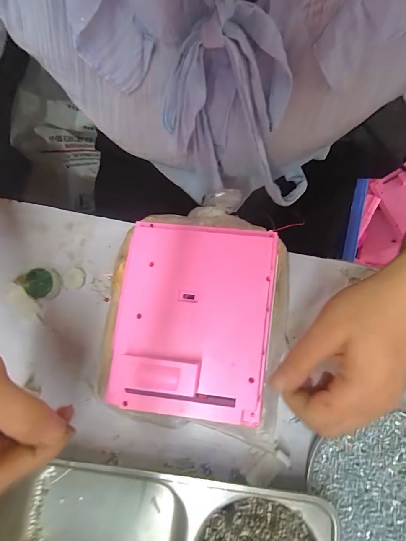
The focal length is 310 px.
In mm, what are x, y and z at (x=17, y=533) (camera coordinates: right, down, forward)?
(-159, 228, 272)

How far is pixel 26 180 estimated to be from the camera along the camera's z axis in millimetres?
906

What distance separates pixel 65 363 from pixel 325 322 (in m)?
0.251

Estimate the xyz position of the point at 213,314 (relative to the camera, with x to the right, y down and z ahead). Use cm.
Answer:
(0.9, 3.7, 25.4)

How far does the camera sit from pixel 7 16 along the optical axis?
198 millimetres

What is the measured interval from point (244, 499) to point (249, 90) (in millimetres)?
307

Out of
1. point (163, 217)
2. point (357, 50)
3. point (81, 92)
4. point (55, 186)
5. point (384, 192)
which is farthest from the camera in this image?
point (55, 186)

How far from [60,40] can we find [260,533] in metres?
0.369

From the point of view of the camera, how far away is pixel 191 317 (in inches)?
10.03

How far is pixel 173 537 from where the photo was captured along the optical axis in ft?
0.863

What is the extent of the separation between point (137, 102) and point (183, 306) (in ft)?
0.523

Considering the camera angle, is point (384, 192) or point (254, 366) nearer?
point (254, 366)

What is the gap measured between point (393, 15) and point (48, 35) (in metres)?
0.207

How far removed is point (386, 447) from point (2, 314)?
1.270 ft

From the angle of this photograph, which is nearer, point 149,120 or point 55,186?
point 149,120

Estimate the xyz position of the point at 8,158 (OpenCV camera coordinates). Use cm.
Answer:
(-50.9, -29.2, 86.8)

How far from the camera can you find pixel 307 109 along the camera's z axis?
0.239 metres

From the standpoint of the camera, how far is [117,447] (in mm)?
296

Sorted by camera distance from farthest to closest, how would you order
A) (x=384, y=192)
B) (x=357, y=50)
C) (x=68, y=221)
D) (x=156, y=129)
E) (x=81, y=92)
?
(x=384, y=192) > (x=68, y=221) > (x=156, y=129) > (x=81, y=92) > (x=357, y=50)

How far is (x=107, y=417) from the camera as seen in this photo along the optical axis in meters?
0.300

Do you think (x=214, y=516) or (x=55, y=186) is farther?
(x=55, y=186)

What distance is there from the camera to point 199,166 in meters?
0.294

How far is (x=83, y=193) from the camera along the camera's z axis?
888 millimetres
